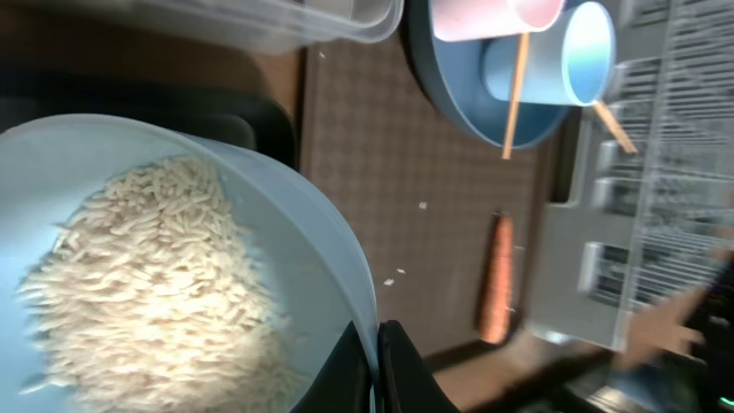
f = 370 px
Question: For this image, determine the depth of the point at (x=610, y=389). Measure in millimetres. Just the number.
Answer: 621

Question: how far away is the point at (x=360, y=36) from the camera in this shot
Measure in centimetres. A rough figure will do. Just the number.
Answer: 16

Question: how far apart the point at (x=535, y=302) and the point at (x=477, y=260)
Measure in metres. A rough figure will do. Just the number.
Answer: 0.13

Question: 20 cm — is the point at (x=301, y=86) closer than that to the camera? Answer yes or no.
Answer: no

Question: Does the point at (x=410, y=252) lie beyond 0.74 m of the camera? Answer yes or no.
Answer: no

